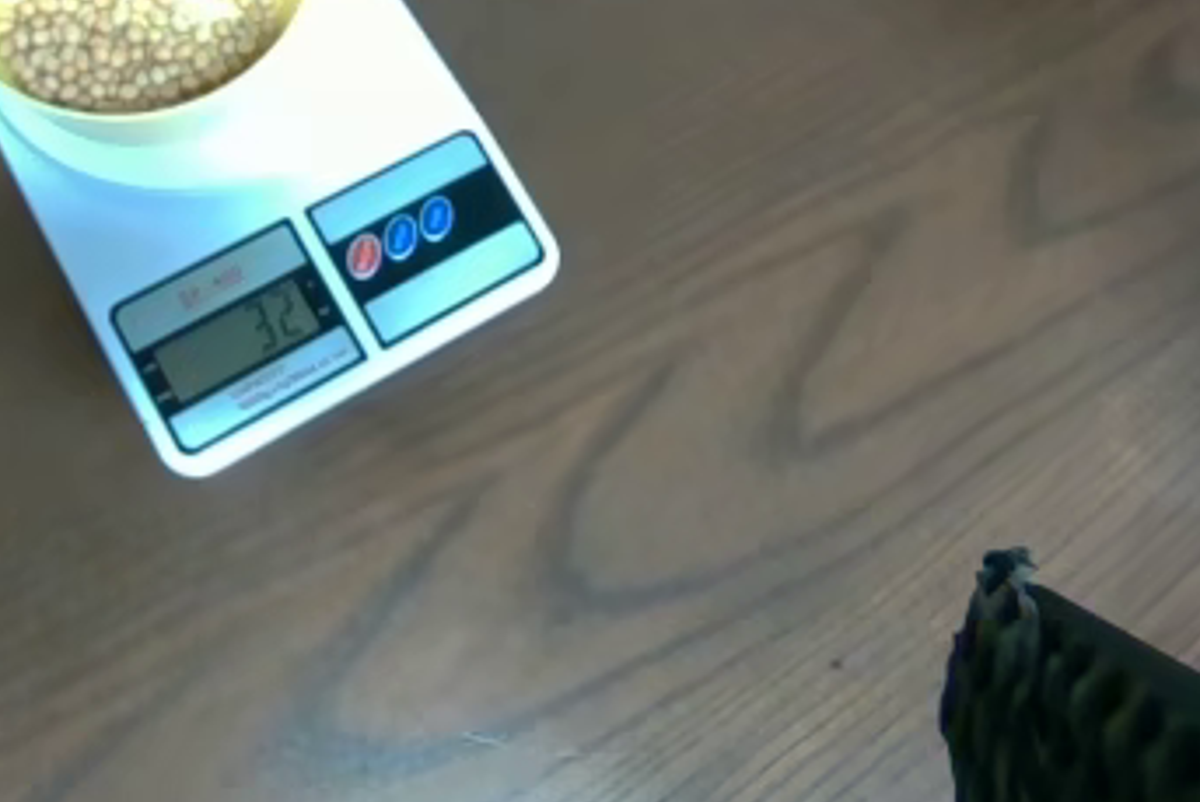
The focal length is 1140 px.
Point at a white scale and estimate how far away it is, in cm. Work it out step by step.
Location: (288, 257)
Edges: (73, 285), (448, 75)
Apparent span = sqrt((448 - 73)^2 + (285 - 75)^2) = 430 px
Physical span: about 14.9 cm
Depth = focal length * physical span / apparent span = 1140 * 14.9 / 430 = 39.5 cm
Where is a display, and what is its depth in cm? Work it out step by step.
Location: (264, 327)
Edges: (165, 377), (307, 302)
Apparent span = sqrt((307 - 165)^2 + (377 - 302)^2) = 161 px
Physical span: about 5.2 cm
Depth = focal length * physical span / apparent span = 1140 * 5.2 / 161 = 36.8 cm
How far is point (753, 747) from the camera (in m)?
0.358
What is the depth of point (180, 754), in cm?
34.1
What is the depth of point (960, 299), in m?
0.424
